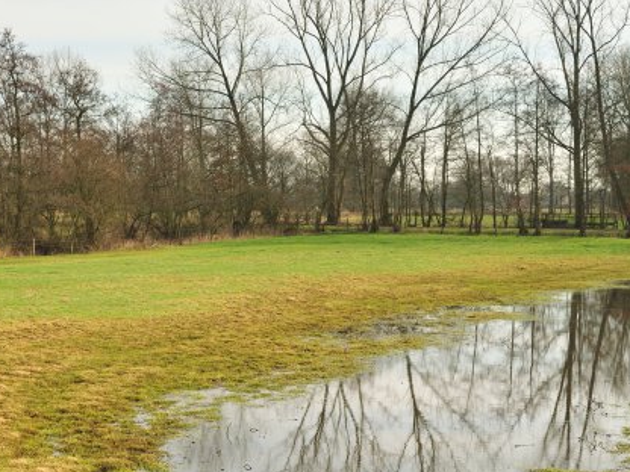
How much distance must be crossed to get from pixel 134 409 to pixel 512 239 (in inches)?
1557

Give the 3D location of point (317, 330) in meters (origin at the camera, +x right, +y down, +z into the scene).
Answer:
(0.04, 2.13, 15.95)

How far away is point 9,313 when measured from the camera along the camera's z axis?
56.7 feet

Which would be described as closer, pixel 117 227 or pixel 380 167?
pixel 117 227

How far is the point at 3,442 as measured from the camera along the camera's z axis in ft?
27.5

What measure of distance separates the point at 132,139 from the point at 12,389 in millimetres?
43748

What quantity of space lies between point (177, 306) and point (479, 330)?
25.9ft

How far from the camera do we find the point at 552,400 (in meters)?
10.5

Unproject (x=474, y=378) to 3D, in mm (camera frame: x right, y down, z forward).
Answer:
(2616, 2357, 11729)

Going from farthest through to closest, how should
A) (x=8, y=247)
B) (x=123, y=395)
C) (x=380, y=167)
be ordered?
(x=380, y=167) → (x=8, y=247) → (x=123, y=395)

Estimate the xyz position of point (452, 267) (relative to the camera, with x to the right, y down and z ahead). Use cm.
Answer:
(565, 131, 2985)

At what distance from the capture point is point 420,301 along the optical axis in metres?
20.5

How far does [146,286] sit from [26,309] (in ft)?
17.3

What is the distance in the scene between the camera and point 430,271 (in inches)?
1108

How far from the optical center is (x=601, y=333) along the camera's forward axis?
15.5 meters

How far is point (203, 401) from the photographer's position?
410 inches

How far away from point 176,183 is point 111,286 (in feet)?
95.9

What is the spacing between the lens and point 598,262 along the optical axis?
32.4 m

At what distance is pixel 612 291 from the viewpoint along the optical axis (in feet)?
74.6

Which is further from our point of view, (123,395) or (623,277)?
(623,277)

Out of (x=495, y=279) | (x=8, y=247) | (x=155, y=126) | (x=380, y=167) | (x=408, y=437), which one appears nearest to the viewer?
(x=408, y=437)

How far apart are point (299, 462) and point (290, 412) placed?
6.13 feet
